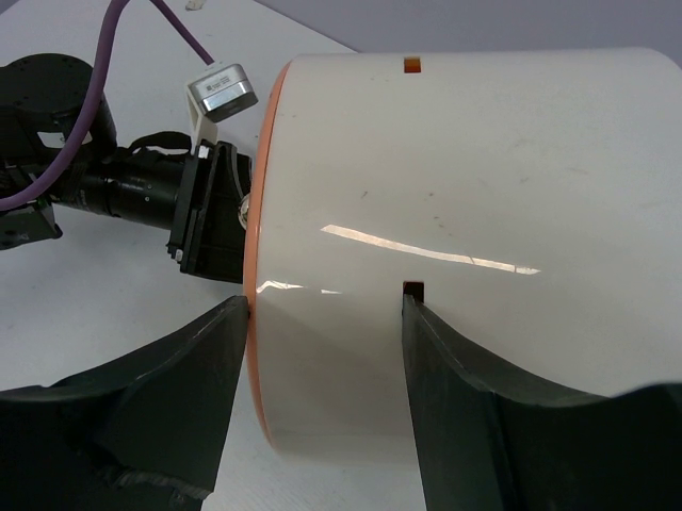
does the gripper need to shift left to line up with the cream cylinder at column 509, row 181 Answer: no
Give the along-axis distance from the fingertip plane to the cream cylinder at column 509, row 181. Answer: 3.3 cm or so.
